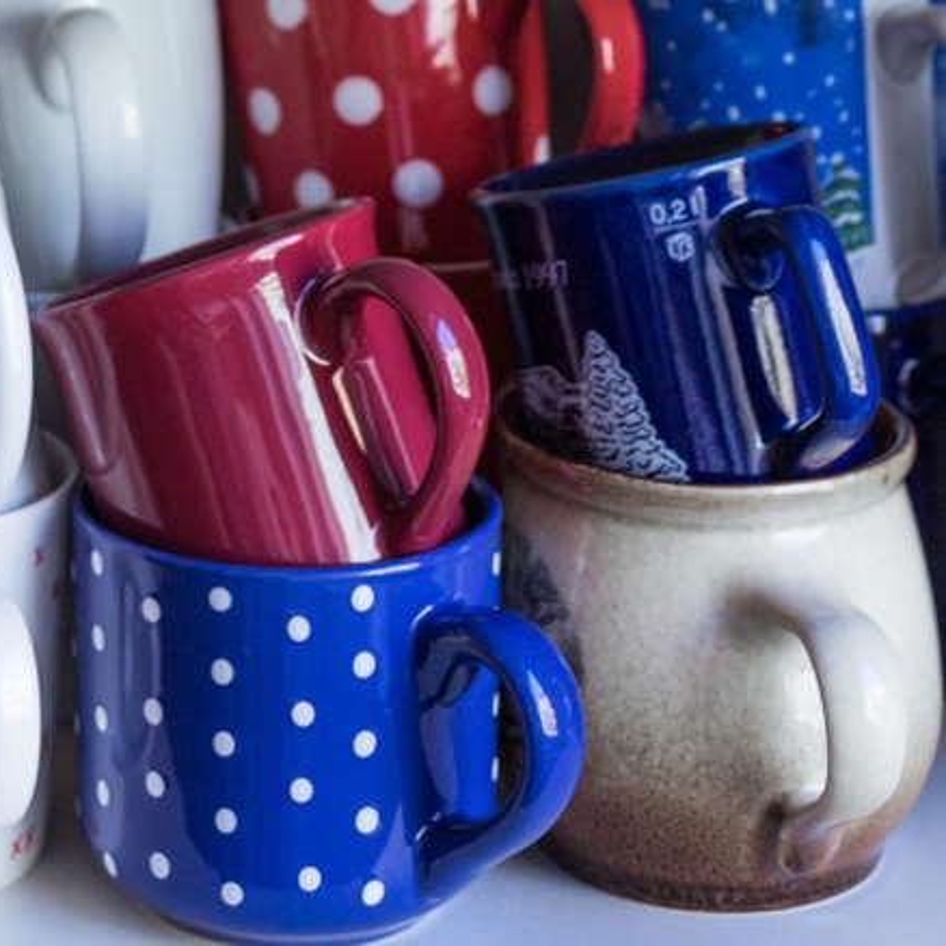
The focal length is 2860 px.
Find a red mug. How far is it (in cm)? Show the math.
Pixel: (275, 396)
Edge pixels: (55, 374), (487, 417)
Apparent span = sqrt((487 - 55)^2 + (417 - 374)^2) = 434 px
Real span: about 9.3 cm
Distance from the camera = focal length * real span / apparent span = 2860 * 9.3 / 434 = 61.3 cm
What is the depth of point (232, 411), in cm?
60.7
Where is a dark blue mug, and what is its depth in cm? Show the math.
Pixel: (685, 309)
Edge pixels: (491, 180), (867, 439)
Apparent span = sqrt((867 - 491)^2 + (439 - 180)^2) = 457 px
Real span: about 10.0 cm
Distance from the camera = focal length * real span / apparent span = 2860 * 10.0 / 457 = 62.6 cm
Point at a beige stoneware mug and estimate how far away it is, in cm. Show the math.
Pixel: (731, 670)
Edge pixels: (510, 394), (817, 899)
Apparent span = sqrt((817 - 510)^2 + (899 - 394)^2) = 591 px
Real span: about 13.0 cm
Distance from the camera = focal length * real span / apparent span = 2860 * 13.0 / 591 = 62.9 cm
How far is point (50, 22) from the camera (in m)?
0.69
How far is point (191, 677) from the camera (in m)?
0.61
